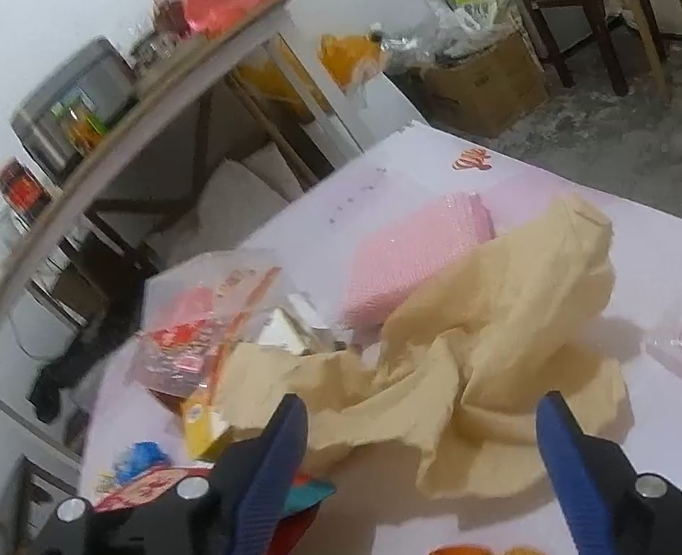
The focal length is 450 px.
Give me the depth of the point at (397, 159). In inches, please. roughly 18.5 in
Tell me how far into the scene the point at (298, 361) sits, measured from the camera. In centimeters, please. roughly 20.2 cm
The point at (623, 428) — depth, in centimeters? roughly 14.7 cm
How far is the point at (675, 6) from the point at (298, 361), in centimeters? roughly 172.1 cm
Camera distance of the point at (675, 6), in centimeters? roughly 100.3 cm
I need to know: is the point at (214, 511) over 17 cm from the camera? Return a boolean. false
